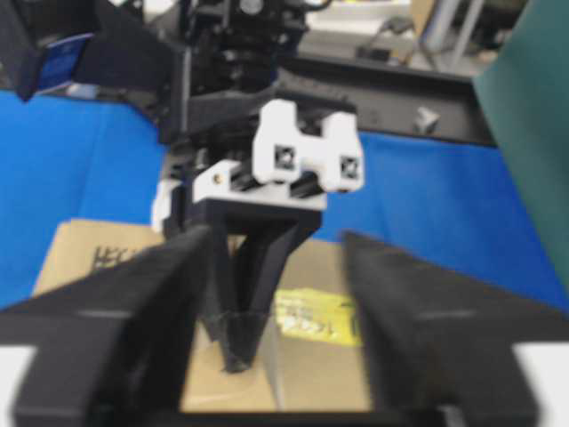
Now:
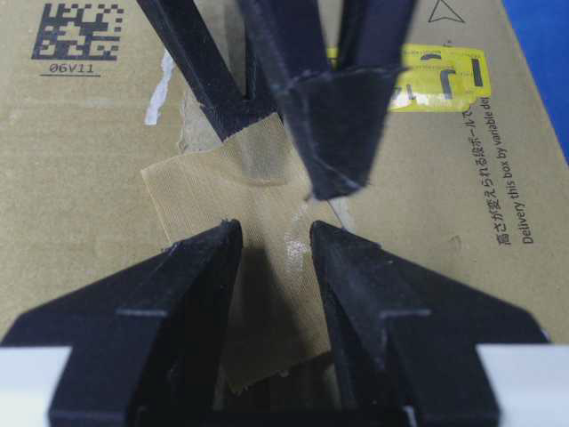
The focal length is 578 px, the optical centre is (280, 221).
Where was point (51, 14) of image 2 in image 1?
[100, 255]
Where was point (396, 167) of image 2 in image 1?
[316, 379]
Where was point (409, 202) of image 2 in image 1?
[322, 403]
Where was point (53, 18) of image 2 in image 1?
[102, 257]
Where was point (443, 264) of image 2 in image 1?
out of view
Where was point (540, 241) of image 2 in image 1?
out of view
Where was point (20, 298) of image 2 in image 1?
out of view
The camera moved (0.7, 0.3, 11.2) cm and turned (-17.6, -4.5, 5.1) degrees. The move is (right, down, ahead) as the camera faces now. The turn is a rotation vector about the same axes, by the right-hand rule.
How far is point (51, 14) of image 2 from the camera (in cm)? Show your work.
Same point in image 1: (100, 255)
Lens distortion: small
Corrected for the turn = (100, 255) rotated by (17.6, 4.5, -5.1) degrees = (141, 90)
Shift in x = 141 - 51 = 90 px
Pixels from centre = 141 - 280 = -139 px
Depth = (focal length * move right - pixels from centre * move ahead) / shift = (578 * 0.7 - (-139) * 11.2) / 90 = (404.6 - (-1556.8)) / 90 = 1961.4 / 90 = 21.8 cm
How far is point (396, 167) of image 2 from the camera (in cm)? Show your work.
Same point in image 1: (316, 379)
Lens distortion: small
Corrected for the turn = (316, 379) rotated by (17.6, 4.5, -5.1) degrees = (366, 193)
Shift in x = 366 - 396 = -30 px
Pixels from centre = 366 - 280 = 86 px
Depth = (focal length * move right - pixels from centre * move ahead) / shift = (578 * 0.7 - 86 * 11.2) / (-30) = (404.6 - 963.2) / (-30) = -558.6 / (-30) = 18.6 cm
